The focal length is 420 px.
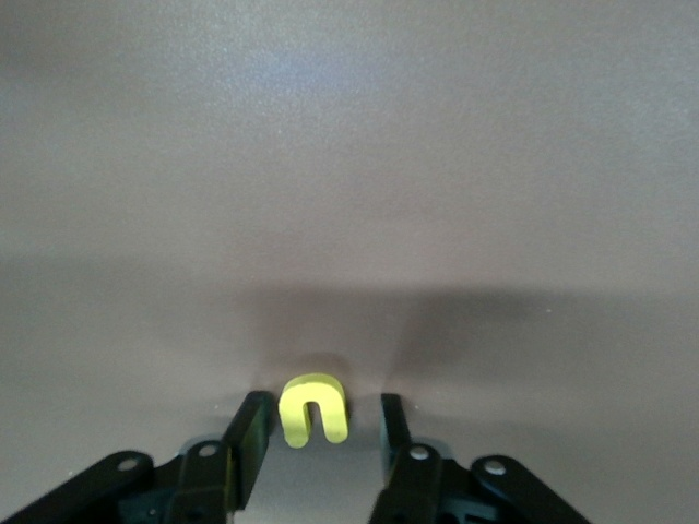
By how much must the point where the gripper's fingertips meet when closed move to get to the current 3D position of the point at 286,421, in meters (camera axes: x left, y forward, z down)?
(0.013, -0.013, -0.003)

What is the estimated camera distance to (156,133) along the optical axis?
0.144 meters

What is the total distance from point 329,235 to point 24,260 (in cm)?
11.2

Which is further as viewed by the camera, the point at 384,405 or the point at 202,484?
the point at 384,405

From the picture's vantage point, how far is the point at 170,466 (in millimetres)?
116

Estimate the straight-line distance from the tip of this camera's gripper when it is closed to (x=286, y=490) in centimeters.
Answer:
3.3

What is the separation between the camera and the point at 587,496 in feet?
0.524

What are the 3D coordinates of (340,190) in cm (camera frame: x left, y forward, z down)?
(0.4, 14.5, -2.5)

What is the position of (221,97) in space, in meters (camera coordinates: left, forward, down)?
(0.044, 0.141, -0.056)

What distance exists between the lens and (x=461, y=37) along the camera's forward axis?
5.33 inches

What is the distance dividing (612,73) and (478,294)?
83 millimetres

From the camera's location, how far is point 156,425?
0.161m

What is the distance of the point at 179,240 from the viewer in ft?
0.491

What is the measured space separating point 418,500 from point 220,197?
0.111m

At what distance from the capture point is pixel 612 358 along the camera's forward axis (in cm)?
15.0

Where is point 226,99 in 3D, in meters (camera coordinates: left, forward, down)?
(0.042, 0.141, -0.055)

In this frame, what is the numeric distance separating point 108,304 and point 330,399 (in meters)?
0.088

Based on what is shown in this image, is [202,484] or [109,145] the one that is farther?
[109,145]

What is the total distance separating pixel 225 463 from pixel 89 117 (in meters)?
0.122

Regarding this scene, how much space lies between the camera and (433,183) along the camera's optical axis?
0.469ft

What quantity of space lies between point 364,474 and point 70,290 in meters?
0.130

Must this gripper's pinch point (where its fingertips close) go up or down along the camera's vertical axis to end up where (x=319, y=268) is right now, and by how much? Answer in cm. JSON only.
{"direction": "up", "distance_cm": 5.8}

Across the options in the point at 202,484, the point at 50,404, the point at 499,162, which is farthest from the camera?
the point at 50,404

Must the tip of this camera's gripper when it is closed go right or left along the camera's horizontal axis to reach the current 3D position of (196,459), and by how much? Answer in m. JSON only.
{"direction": "left", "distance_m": 0.031}

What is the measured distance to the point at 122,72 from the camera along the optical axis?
141 mm

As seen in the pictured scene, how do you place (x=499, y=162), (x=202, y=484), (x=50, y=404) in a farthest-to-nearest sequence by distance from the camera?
1. (x=50, y=404)
2. (x=499, y=162)
3. (x=202, y=484)

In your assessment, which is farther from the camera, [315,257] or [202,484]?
[315,257]
